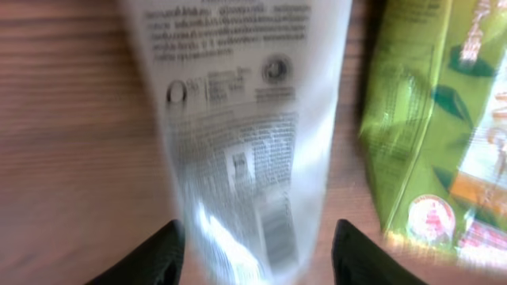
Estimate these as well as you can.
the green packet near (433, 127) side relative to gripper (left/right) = right
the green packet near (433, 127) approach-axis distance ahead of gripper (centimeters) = 0.5
